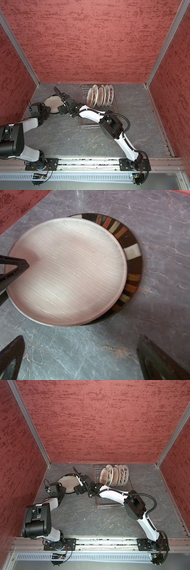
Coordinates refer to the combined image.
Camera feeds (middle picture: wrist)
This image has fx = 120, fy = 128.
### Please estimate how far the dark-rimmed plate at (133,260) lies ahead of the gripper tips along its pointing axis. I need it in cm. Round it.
I'd say 13 cm.

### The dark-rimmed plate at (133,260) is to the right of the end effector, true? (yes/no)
yes

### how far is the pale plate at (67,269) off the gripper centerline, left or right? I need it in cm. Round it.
Looks like 2 cm left.

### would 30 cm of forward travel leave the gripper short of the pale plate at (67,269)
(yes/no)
no

